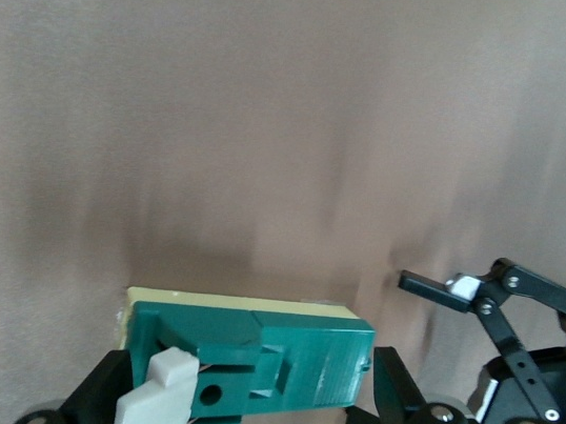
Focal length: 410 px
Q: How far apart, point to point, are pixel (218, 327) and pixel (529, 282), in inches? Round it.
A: 6 inches
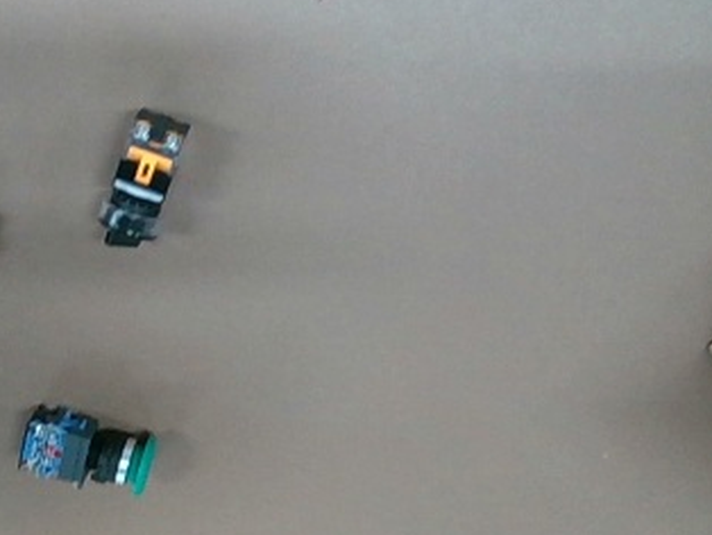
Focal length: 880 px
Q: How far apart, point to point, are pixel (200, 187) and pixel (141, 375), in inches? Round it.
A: 5 inches
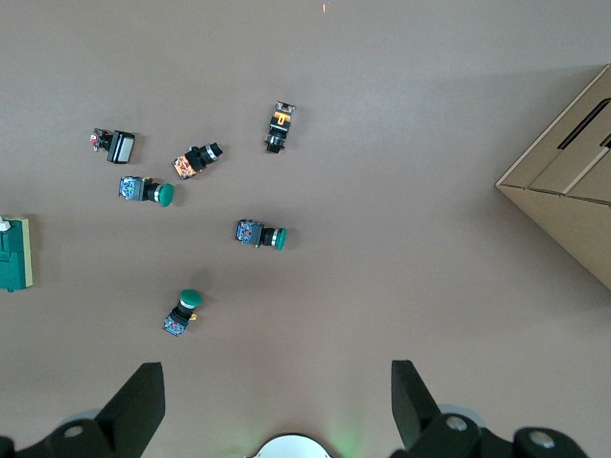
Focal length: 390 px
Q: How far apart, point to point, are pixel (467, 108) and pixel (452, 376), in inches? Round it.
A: 18 inches
